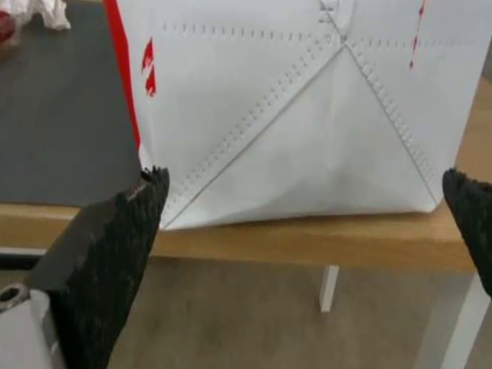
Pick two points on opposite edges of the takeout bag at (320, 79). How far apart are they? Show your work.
Real span ≈ 22.4 cm
Edge pixels: (123, 79), (478, 79)
Apparent span = 478 − 123 = 355 px
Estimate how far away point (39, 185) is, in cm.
24.4
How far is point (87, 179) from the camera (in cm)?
25.4
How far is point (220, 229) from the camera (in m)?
0.234
